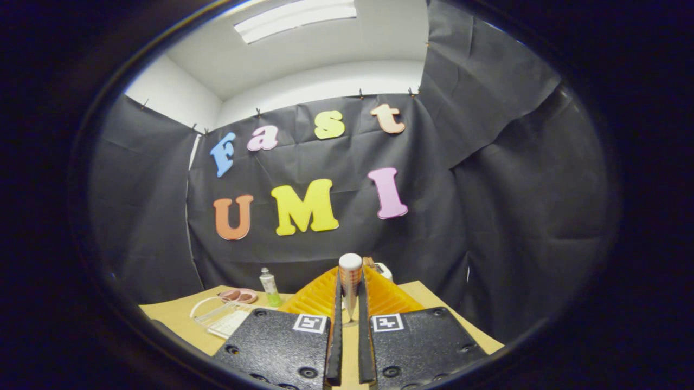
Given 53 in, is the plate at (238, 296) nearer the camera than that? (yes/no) yes
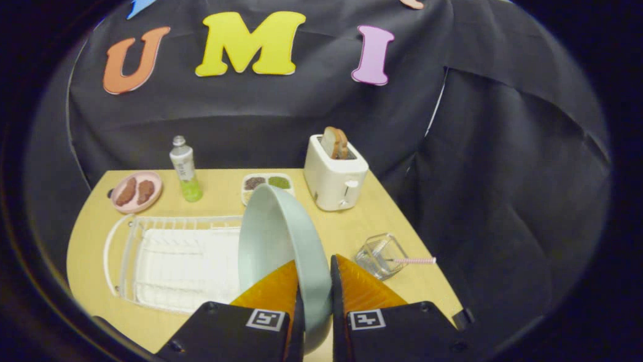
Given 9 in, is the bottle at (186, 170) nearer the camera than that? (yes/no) no
